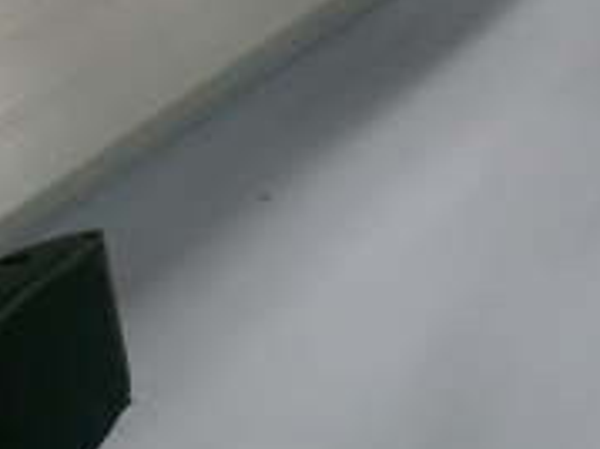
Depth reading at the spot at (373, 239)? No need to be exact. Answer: approx. 22 centimetres
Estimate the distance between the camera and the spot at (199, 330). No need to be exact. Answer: approx. 21 centimetres
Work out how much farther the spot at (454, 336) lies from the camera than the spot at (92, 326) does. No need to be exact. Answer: approx. 11 centimetres
